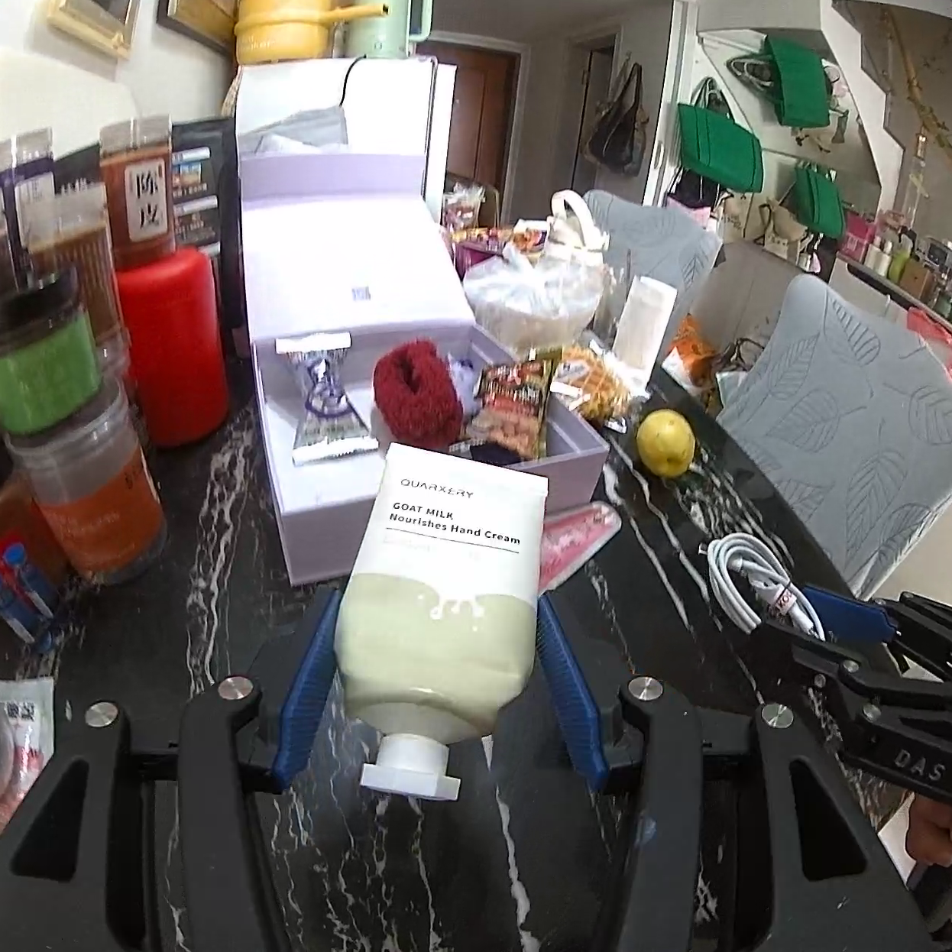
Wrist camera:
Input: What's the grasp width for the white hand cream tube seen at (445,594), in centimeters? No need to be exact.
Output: 5
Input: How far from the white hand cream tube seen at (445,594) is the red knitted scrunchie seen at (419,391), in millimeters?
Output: 254
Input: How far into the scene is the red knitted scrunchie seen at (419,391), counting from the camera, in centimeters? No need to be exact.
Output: 35
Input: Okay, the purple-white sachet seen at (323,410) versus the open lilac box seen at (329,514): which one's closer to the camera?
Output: open lilac box
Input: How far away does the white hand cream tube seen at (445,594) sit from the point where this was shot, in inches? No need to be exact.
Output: 4
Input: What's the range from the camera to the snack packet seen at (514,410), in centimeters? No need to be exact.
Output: 34
